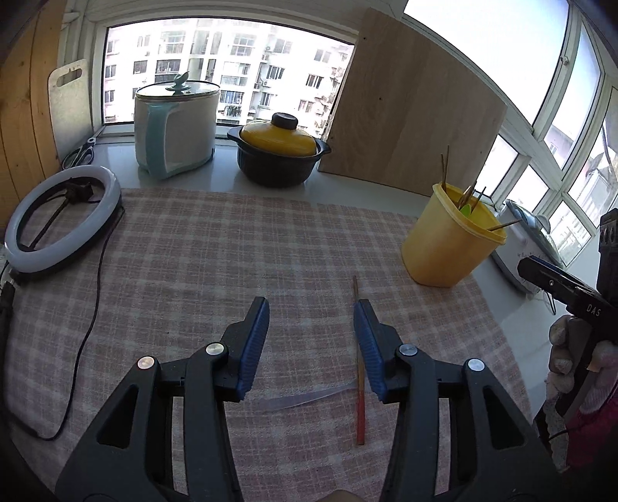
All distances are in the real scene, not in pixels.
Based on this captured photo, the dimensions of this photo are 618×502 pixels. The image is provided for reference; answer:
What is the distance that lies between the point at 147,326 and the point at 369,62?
574 millimetres

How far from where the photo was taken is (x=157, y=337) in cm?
19.3

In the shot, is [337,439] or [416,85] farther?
[416,85]

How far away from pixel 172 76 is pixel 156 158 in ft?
0.965

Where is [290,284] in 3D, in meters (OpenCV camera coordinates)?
(-0.024, 0.049, 0.291)

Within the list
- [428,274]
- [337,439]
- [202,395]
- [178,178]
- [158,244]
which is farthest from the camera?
[178,178]

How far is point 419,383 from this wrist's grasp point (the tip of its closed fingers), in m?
0.080

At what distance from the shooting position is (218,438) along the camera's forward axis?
0.134 ft

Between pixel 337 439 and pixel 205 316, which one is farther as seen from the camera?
pixel 205 316

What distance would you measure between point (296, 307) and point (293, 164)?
237 mm

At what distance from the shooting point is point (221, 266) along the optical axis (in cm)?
27.8

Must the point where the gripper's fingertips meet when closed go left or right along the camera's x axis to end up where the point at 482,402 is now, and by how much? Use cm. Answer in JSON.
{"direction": "right", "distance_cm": 5.2}

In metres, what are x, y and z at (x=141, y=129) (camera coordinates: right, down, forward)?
(-0.278, -0.192, 0.289)

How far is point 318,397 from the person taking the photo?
0.665ft

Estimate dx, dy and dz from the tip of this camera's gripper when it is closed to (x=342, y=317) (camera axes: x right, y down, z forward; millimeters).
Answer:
(41, 53, 149)

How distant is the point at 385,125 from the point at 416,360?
535 millimetres

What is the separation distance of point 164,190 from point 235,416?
0.344 metres

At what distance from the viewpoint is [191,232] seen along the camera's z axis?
0.981 feet

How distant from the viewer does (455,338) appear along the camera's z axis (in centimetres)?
30.0

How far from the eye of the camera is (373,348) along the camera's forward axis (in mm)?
81

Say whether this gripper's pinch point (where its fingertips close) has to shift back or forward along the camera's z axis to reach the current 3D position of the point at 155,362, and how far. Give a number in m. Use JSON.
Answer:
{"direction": "back", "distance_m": 0.067}

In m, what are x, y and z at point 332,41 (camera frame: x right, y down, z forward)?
(0.053, -0.475, 0.404)

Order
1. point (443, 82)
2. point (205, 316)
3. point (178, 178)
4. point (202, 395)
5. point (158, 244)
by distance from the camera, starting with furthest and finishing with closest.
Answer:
1. point (443, 82)
2. point (178, 178)
3. point (158, 244)
4. point (205, 316)
5. point (202, 395)

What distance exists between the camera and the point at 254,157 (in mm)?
372

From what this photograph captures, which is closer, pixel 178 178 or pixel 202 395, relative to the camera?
pixel 202 395

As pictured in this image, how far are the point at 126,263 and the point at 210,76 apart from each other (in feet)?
1.501

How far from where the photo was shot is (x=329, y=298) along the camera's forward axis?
0.294m
